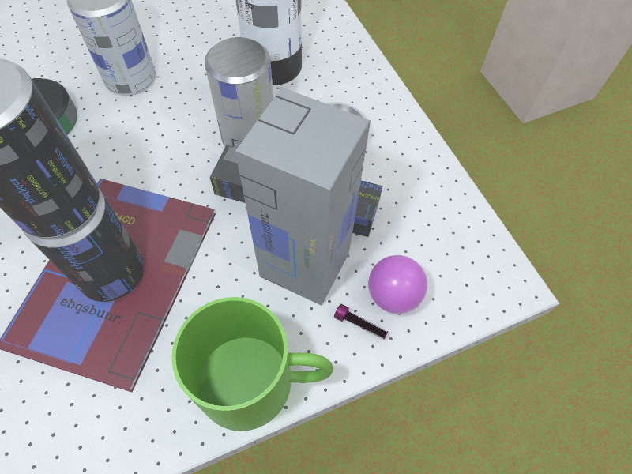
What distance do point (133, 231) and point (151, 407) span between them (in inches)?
7.21

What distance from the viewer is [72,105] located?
23.73 inches

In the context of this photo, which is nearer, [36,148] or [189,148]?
[36,148]

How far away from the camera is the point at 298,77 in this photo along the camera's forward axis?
0.660m

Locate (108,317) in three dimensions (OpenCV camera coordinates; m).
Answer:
(-0.200, 0.077, 0.485)

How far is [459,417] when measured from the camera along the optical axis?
123.0 centimetres

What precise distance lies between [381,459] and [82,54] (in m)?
1.031

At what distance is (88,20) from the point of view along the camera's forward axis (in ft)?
1.765

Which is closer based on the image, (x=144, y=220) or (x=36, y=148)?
(x=36, y=148)

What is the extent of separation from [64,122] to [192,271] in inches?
9.75

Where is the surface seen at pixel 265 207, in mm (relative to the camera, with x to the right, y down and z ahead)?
(-39, -23, 386)

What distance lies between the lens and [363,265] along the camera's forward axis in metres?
0.527

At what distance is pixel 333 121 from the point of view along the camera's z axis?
1.159 ft

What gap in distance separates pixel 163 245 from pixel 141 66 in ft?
0.785

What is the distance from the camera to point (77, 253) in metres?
0.403

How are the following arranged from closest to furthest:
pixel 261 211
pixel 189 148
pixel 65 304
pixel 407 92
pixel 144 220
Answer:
pixel 261 211, pixel 65 304, pixel 144 220, pixel 189 148, pixel 407 92

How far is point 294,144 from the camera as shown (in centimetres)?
34.3
